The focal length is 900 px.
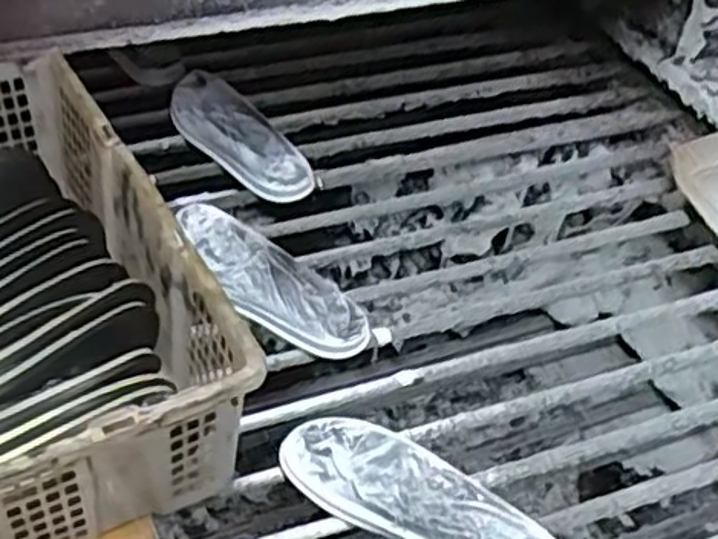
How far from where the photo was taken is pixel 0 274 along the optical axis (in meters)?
0.770

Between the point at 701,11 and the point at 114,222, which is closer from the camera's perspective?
the point at 114,222

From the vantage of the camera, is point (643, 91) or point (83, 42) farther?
point (643, 91)

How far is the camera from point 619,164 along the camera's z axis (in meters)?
1.317

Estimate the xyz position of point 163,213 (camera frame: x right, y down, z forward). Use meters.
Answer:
(-0.168, -0.046, 0.762)

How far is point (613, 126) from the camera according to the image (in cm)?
134.8

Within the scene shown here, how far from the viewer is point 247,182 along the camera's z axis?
1.112 m

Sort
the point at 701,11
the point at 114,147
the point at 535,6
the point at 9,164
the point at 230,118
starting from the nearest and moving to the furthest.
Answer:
the point at 114,147 < the point at 9,164 < the point at 230,118 < the point at 701,11 < the point at 535,6

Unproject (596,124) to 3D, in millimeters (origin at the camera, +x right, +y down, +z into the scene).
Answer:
(331, -200, 1339)

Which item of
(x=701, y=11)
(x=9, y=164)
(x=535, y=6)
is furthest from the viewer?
(x=535, y=6)

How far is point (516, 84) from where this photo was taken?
1375 mm

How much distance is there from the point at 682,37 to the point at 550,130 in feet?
0.747

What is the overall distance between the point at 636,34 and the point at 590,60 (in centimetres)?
7.3

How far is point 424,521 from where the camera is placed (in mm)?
775

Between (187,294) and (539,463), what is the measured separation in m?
0.380

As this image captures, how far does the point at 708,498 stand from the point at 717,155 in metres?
0.486

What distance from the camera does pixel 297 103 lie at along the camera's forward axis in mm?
1286

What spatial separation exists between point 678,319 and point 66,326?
70.6 cm

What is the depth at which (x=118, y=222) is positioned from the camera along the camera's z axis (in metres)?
0.845

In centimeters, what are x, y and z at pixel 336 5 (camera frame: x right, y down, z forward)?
(-2.9, -29.0, 103.7)

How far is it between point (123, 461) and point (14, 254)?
25.3 centimetres

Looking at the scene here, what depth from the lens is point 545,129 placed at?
1.299 m

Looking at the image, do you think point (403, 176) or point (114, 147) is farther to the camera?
point (403, 176)
